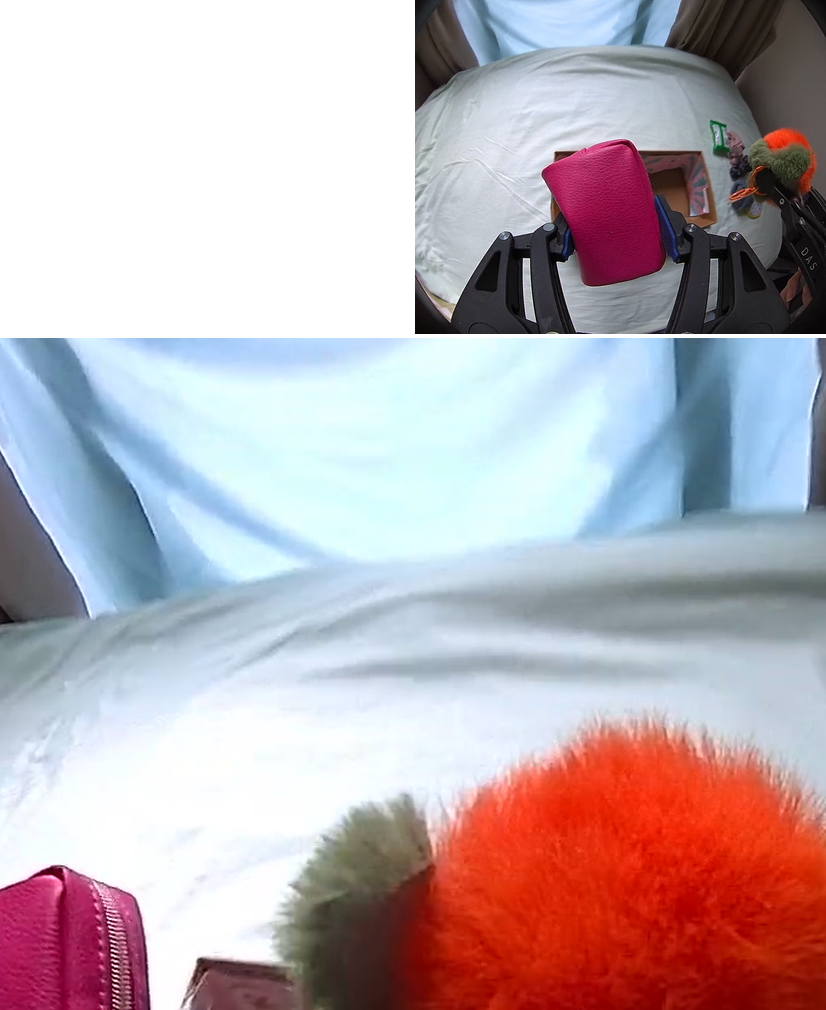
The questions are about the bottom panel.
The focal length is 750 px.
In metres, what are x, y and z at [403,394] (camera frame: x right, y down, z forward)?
(-0.029, -0.377, 0.963)

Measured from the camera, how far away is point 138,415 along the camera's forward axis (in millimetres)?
1061

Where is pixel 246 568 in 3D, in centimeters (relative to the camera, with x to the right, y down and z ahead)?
(-27.8, -17.9, 121.6)

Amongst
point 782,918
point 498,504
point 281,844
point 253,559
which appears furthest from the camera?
point 253,559

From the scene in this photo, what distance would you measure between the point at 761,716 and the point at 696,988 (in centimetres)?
54.3

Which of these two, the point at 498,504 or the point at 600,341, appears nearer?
the point at 600,341

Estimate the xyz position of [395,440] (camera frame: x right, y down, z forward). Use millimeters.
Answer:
(-35, -324, 1009)

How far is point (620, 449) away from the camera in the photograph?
96.7 centimetres

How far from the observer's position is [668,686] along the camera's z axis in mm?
600

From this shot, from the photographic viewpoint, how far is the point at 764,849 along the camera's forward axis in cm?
7.0

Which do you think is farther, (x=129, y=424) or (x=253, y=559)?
(x=253, y=559)

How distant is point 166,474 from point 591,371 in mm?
654

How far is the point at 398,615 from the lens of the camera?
73.5 cm

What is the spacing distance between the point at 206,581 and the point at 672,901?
4.157 ft

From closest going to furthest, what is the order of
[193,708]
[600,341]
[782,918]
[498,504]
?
[782,918], [193,708], [600,341], [498,504]

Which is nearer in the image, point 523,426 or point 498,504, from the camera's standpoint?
point 523,426

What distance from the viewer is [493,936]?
2.88 inches

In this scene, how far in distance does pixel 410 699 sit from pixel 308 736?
0.099m

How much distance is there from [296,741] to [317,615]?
0.164 meters

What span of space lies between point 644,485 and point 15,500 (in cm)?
98.5

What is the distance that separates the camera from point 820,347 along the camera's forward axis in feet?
2.125

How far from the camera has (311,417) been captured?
1.011 meters

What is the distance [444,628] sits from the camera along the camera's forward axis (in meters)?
0.706
